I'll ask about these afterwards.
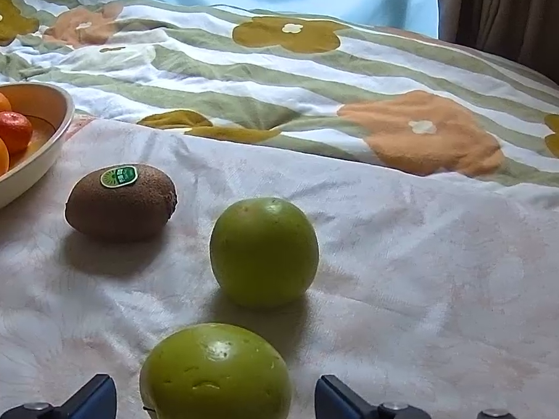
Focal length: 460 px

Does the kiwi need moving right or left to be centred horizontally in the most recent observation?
right
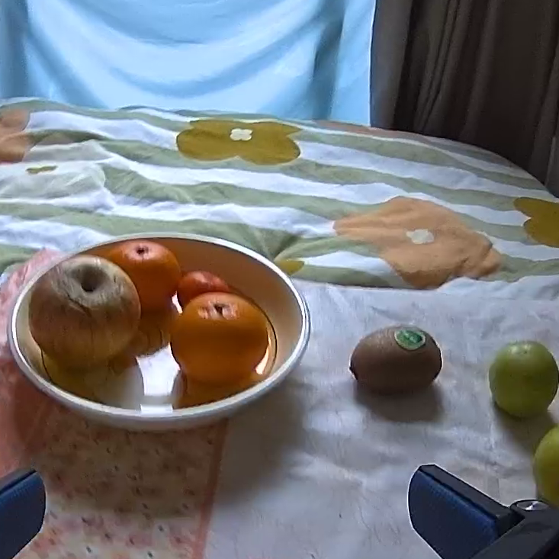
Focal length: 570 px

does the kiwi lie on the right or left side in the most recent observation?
right
